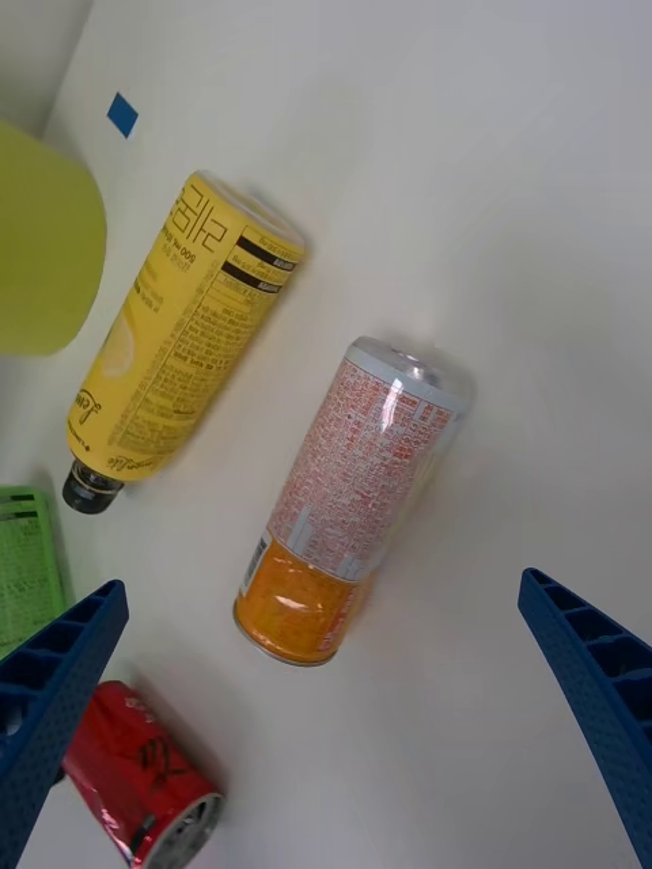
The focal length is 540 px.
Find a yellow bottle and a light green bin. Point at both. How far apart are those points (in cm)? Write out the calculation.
Yellow bottle: pixel (182, 349), depth ~ 25.9 cm
Light green bin: pixel (40, 241), depth ~ 35.3 cm
Offset in the image plane ~ 15.0 cm
Depth offset = 35.3 - 25.9 = 9.4 cm
Straight-line distance = sqrt(offset in the image plane**2 + depth offset**2) = sqrt(15.0**2 + 9.4**2) = 17.7 cm
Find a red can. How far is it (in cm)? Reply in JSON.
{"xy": [140, 789], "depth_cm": 26.9}
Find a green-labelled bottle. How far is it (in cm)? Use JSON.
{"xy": [26, 569], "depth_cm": 37.1}
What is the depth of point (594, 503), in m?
0.198
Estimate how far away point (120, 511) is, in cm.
36.7
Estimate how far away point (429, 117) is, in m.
0.242
